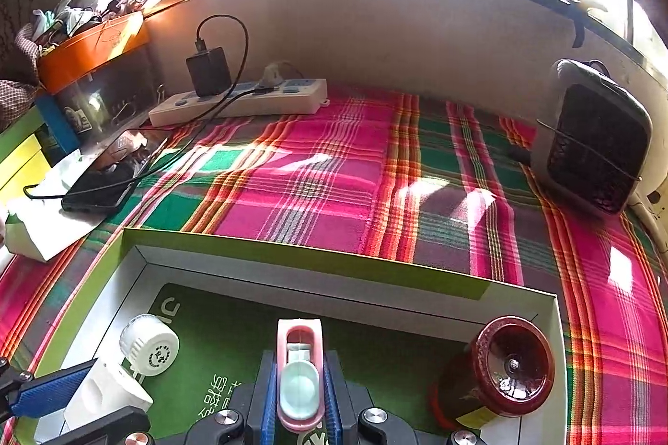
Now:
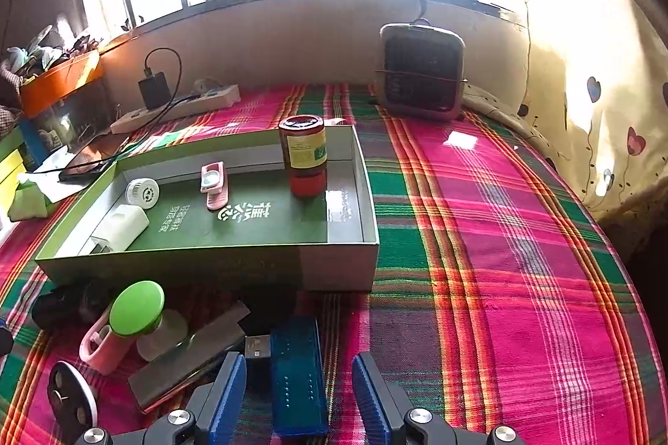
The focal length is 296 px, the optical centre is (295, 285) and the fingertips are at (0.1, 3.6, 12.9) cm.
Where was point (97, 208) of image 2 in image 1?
[97, 316]
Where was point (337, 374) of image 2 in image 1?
out of view
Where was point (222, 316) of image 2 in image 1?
out of view
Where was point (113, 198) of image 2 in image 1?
[121, 294]
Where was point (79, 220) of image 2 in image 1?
[76, 334]
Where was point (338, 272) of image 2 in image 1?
out of view
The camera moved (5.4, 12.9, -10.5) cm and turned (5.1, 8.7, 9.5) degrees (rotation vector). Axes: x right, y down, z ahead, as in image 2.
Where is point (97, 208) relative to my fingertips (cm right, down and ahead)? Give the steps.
Match in image 1: (97, 316)
Lens distortion: too large to triangulate
Estimated depth ≈ 22.9 cm
Right of the camera ≈ -19.0 cm
Down from the camera ≈ -7.4 cm
From the fingertips = (right, down, depth) - fingertips = (-19.0, -7.4, 22.9) - (0.1, 3.6, 12.9) = (-19.1, -11.0, 10.0) cm
Is that point where the fingertips would close? no
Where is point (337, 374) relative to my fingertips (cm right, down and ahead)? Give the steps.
Match in image 1: out of view, so can't triangulate
Estimated depth ≈ 13.1 cm
Right of the camera ≈ 1.9 cm
Down from the camera ≈ 4.1 cm
From the fingertips = (right, down, depth) - fingertips = (1.9, 4.1, 13.1) - (0.1, 3.6, 12.9) = (1.8, 0.5, 0.2) cm
Is that point where the fingertips would close? yes
